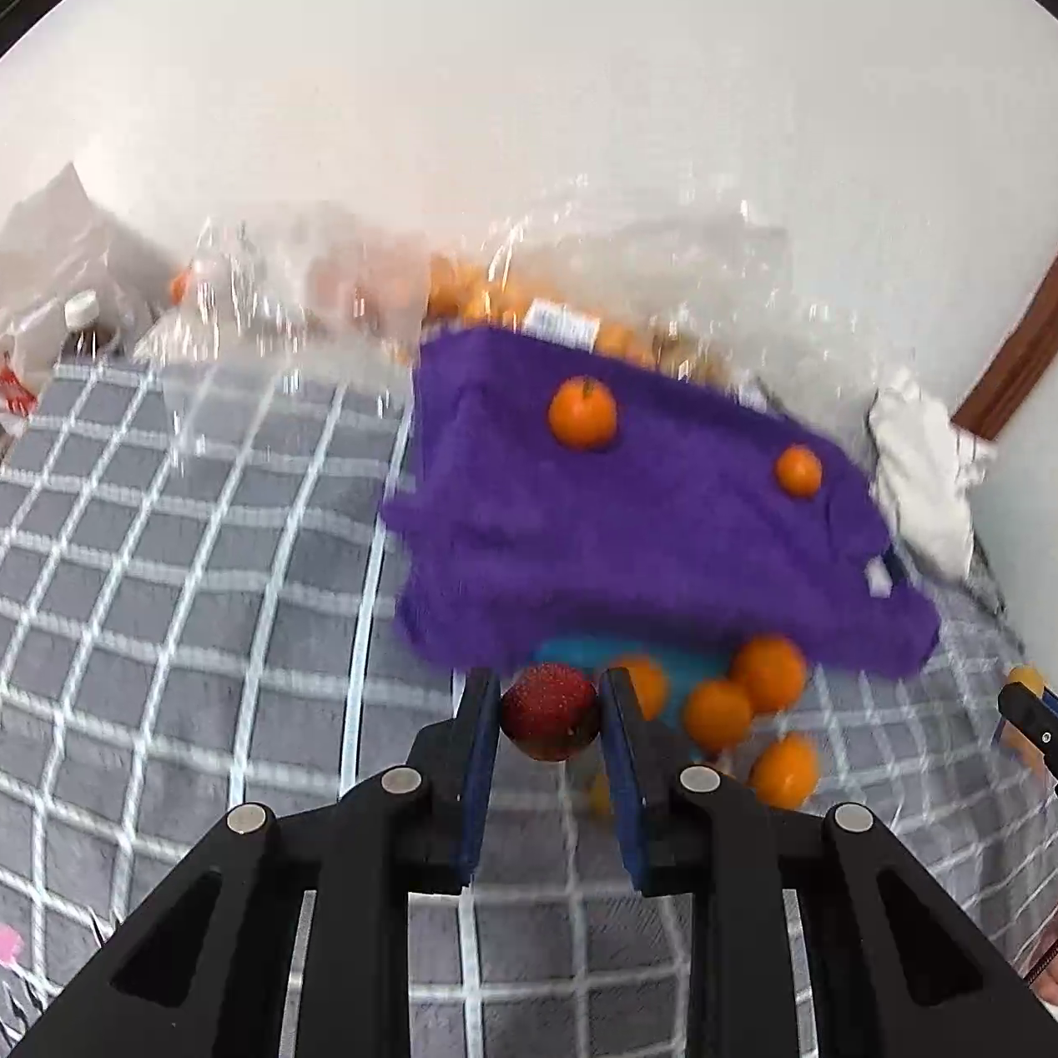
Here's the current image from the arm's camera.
Is the small red fruit at (548,709) wider than 0.055 m across? (yes/no) No
From the camera's view, does the white barcode label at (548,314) sit to the right or to the left of the orange at (785,773)? Left
For reaching the white barcode label, does the purple towel at (669,536) go up or down in the picture? Up
Which side of the image would the orange at (785,773) move toward on its way to the small red fruit at (548,709), the left or the right? Left
Is the orange at (785,773) a place that the white barcode label reaches by moving closer to the camera or farther from the camera? Closer
The small red fruit at (548,709) is the target. Does the purple towel at (669,536) need to go farther from the camera or closer to it to reach it? Answer with one word. Closer
On screen, is the purple towel at (669,536) positioned down or up compared with the small red fruit at (548,709)? Up
